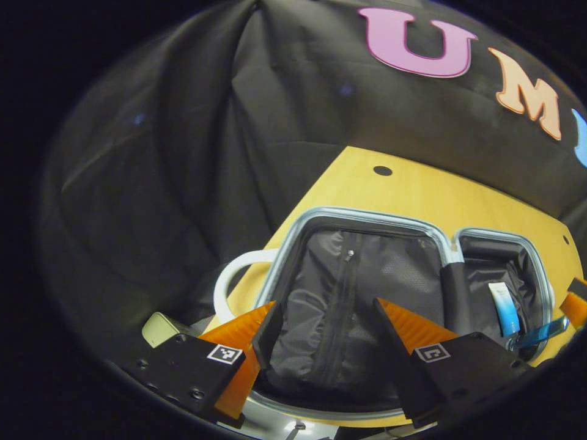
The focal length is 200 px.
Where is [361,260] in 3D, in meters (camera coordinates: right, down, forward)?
(0.091, 0.063, 0.248)

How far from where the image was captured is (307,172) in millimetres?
714

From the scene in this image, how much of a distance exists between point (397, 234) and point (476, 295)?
7.61 inches

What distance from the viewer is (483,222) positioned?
0.300 m

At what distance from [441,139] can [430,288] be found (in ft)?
1.611

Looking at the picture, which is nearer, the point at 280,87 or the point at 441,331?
the point at 441,331

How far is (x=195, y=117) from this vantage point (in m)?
0.440

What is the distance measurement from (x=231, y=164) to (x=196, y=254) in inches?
15.56

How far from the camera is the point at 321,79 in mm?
428

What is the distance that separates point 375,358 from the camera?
5.61 inches

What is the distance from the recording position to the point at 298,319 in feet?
0.628

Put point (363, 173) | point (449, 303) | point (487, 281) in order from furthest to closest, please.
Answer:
point (363, 173), point (487, 281), point (449, 303)

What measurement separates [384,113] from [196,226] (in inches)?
28.72

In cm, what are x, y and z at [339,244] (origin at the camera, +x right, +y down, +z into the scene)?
(6.5, 4.1, 27.4)

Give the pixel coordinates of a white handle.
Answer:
(235, 275)

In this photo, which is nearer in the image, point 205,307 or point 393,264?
point 393,264

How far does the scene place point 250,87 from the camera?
1.607 ft

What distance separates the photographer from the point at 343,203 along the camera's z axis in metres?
0.391
